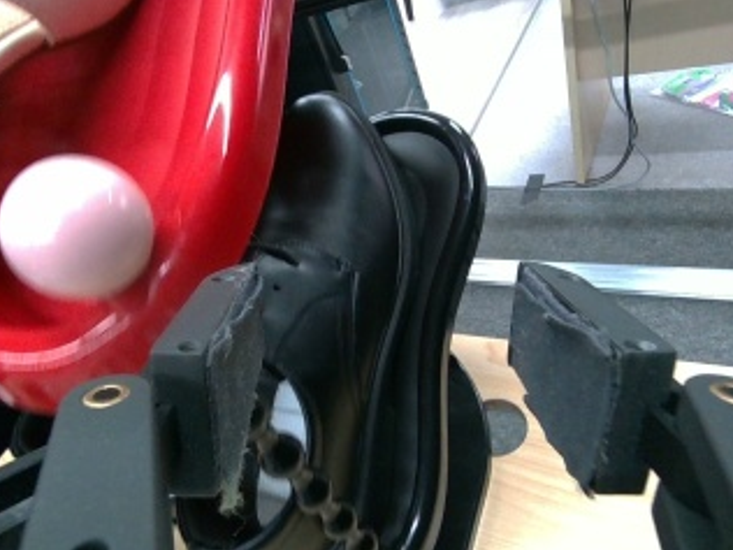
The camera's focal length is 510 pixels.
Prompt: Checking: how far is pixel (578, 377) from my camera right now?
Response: 79 mm

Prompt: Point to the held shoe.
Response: Not in this picture

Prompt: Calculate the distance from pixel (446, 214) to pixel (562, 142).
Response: 1639 mm

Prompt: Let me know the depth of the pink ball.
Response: 101 mm

